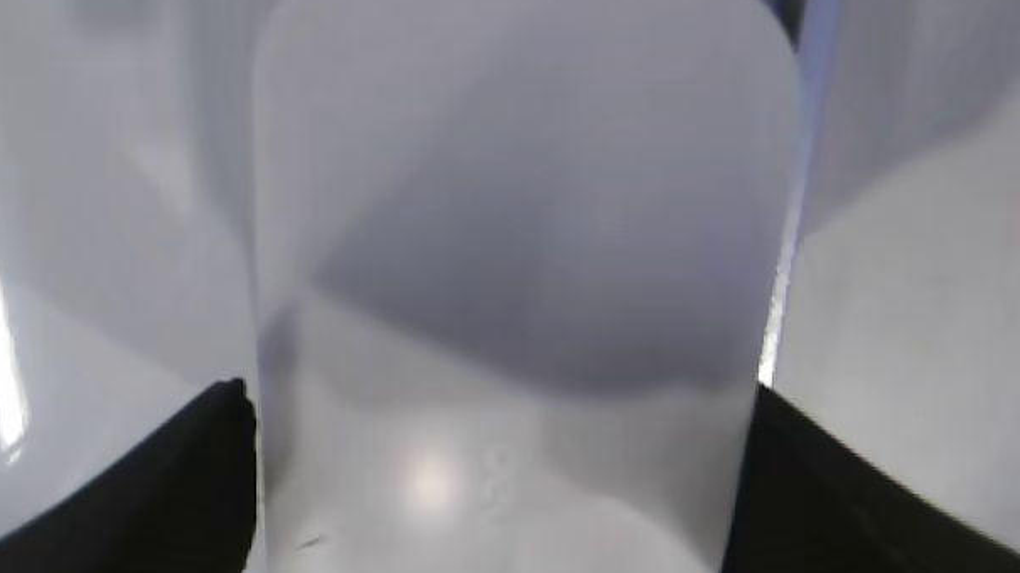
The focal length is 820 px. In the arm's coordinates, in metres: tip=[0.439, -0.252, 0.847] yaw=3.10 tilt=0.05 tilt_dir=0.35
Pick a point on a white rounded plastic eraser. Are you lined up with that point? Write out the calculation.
White rounded plastic eraser: pixel (515, 305)
Where the gripper would land: (476, 429)
Offset right in the image ≈ 0.005 m
Offset up in the image ≈ 0.027 m
Image right, in the arm's axes = (cos(yaw), sin(yaw)) = (cos(3.10), sin(3.10)) = (-0.999, 0.042)
Image up, in the arm's axes = (-sin(yaw), cos(yaw)) = (-0.042, -0.999)
Move = offset right · image right + offset up · image up = 0.005 · (-0.999, 0.042) + 0.027 · (-0.042, -0.999) = (-0.006, -0.027) m
Target = tip + move = (0.439, -0.252) + (-0.006, -0.027) = (0.433, -0.279) m
Length of the move = √((-0.006)² + (-0.027)²) = 0.028 m
Lined up (within 0.02 m)? 0.028 ≥ 0.02, so no
